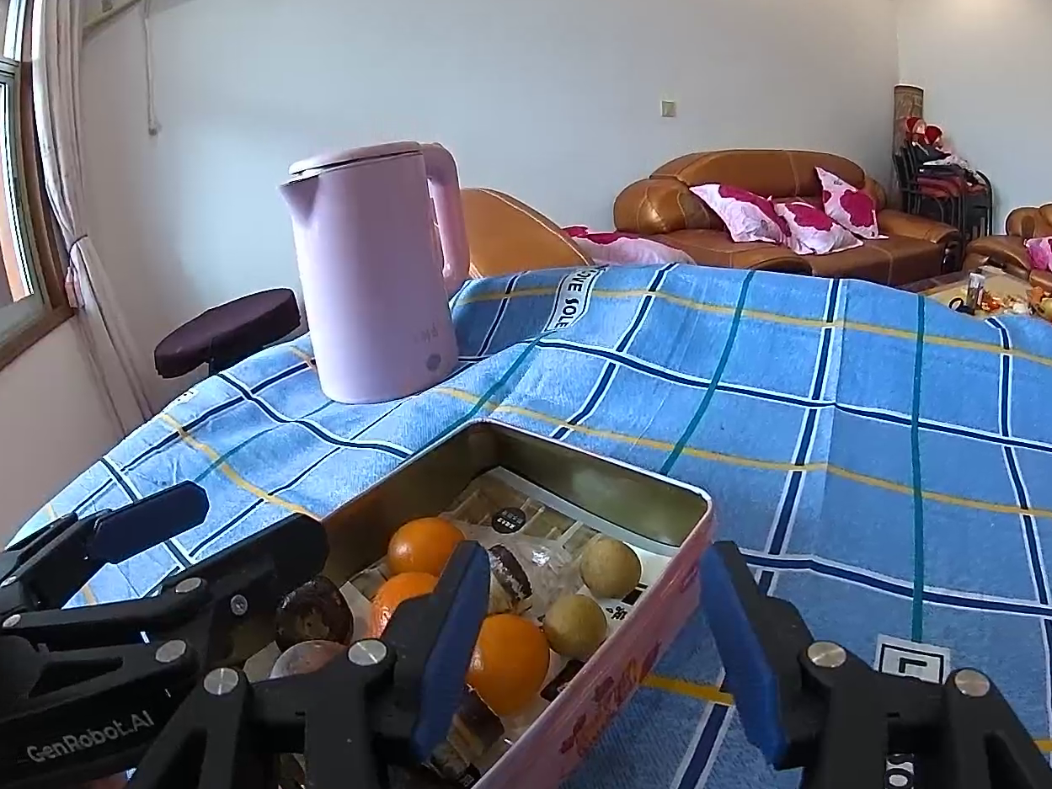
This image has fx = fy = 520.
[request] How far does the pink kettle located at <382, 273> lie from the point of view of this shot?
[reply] 0.379 meters.
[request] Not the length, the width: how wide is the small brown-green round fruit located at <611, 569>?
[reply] 0.026 meters.
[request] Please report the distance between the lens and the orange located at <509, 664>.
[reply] 0.170 meters.
